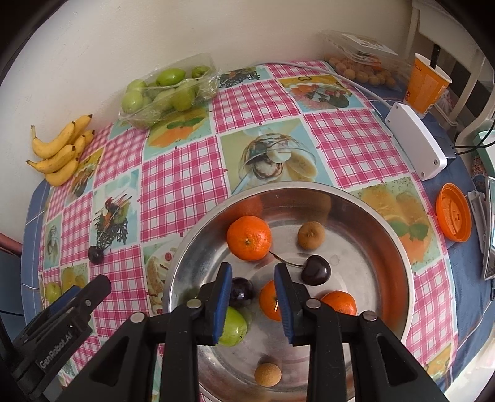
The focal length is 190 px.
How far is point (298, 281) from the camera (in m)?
0.171
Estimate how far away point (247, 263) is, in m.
0.184
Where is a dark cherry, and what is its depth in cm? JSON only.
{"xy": [317, 271], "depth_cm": 15.4}
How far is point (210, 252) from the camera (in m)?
0.183
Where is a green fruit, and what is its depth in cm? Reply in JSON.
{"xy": [234, 327], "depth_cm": 13.9}
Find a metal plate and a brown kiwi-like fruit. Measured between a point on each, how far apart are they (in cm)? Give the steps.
Metal plate: pixel (367, 257), depth ≈ 16.3 cm
Brown kiwi-like fruit: pixel (312, 232), depth ≈ 16.6 cm
Offset across the image ≈ 6.7 cm
Depth offset = 16.6 − 16.3 = 0.3 cm
Straight-line distance = √(offset across the image² + depth offset²) = √(6.7² + 0.3²) = 6.7 cm
